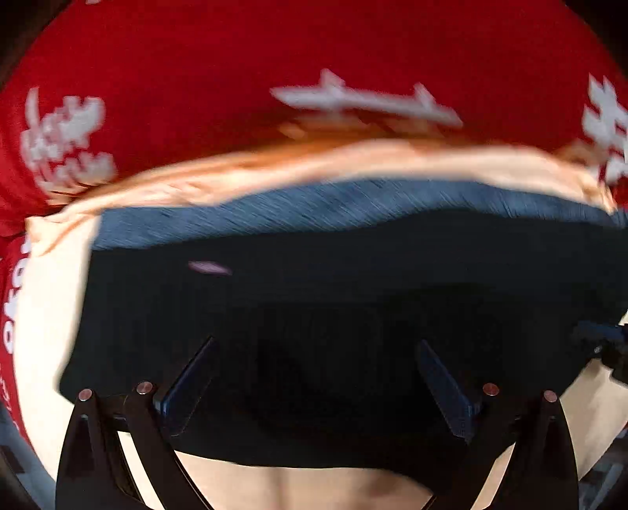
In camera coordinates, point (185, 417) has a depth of 6.9 centimeters.
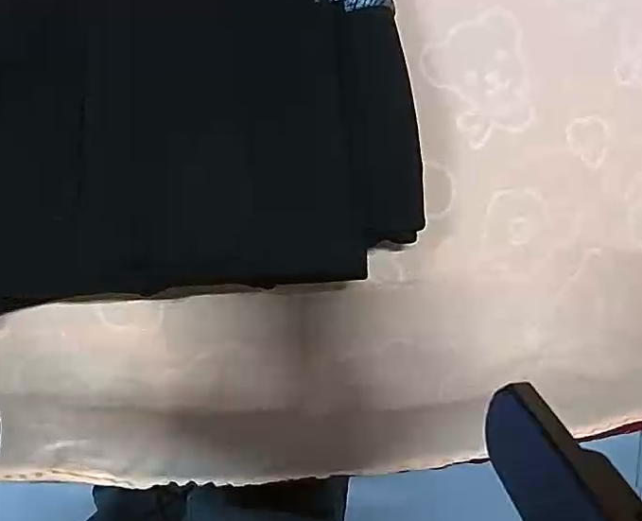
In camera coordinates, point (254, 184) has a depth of 24.4 centimeters.
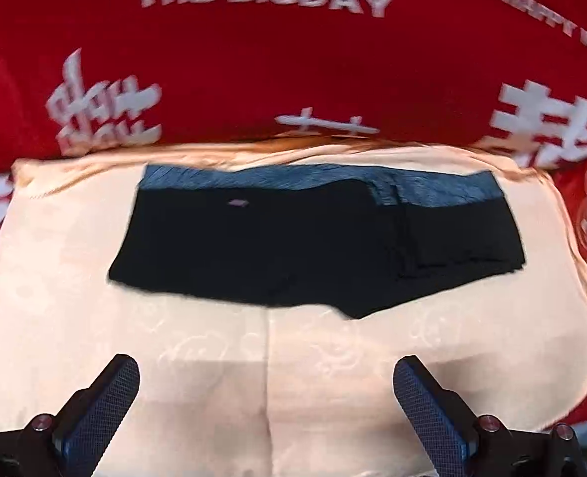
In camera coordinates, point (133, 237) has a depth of 36.5 centimeters.
